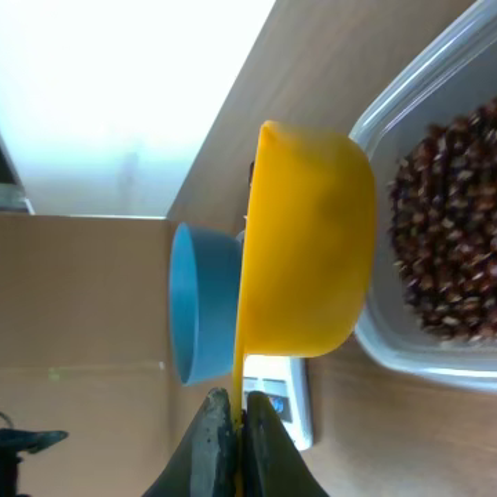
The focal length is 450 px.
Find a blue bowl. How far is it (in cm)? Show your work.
Position in the image: (206, 254)
Edges: (195, 382), (208, 229)
Size in the image = √((208 − 195)² + (382 − 229)²) = 154 px
Real size ≈ 14.6 cm
Distance from the camera = focal length × real size ÷ size in the image = 450 × 14.6 ÷ 154 = 42.7 cm
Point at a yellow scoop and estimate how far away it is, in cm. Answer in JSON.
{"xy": [307, 264], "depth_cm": 10.4}
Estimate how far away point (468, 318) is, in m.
0.18
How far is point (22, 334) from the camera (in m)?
1.14
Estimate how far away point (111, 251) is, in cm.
125.1
